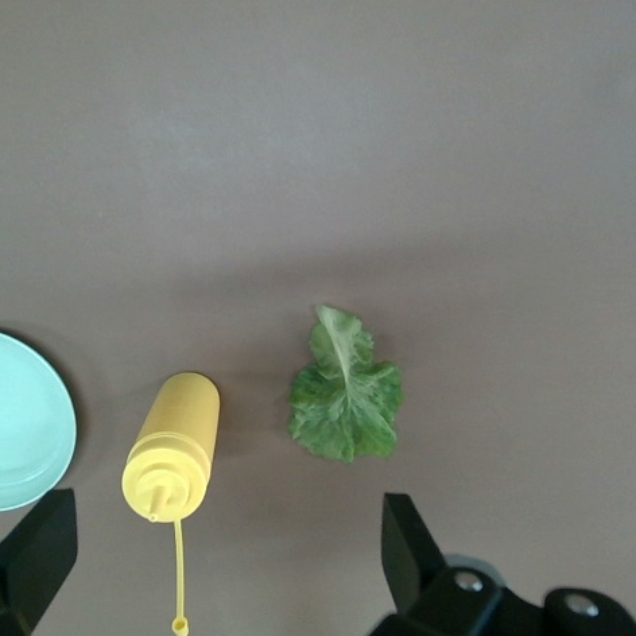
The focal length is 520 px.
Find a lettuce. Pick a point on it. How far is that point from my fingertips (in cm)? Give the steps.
Where the fingertips would meet: at (234, 504), depth ≈ 16.4 cm
Lettuce: at (345, 395), depth ≈ 51.9 cm
Ahead = object depth − fingertip depth = 51.9 − 16.4 = 35.5 cm
Right of the fingertips ≈ 8.7 cm
Down from the fingertips ≈ 2.0 cm
Total distance = √(ahead² + right² + down²) = √(35.5² + 8.7² + 2.0²) = 36.6 cm
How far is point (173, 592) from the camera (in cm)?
59.3
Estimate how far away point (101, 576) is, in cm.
58.8
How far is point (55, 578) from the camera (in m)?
0.136
